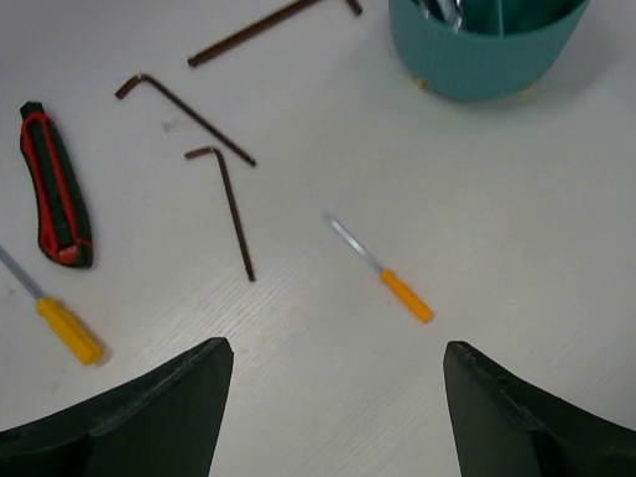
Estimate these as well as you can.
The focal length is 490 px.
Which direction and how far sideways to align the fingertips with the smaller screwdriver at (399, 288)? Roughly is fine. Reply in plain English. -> In the left-right direction, the smaller screwdriver at (399, 288) is displaced from the claw by 4 centimeters to the right.
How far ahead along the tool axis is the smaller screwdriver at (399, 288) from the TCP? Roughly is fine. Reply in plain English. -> Along the gripper's pointing direction, the smaller screwdriver at (399, 288) lies ahead of the fingertips by 16 centimeters.
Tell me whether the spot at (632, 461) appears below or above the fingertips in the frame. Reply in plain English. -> In the frame, the spot at (632, 461) is below the fingertips.
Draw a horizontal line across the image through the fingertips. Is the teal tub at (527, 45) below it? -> No.
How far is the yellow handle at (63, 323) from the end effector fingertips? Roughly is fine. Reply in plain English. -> The Euclidean distance from the gripper fingertips to the yellow handle at (63, 323) is 32 centimeters.
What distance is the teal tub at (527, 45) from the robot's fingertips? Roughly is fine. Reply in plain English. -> Straight-line range from the fingertips to the teal tub: 28 centimeters.
